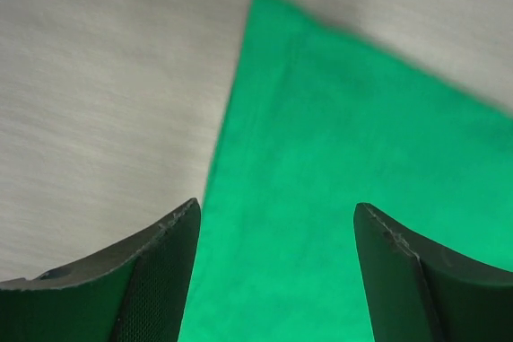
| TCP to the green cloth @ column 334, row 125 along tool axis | 9 cm |
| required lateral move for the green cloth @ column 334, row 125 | right |
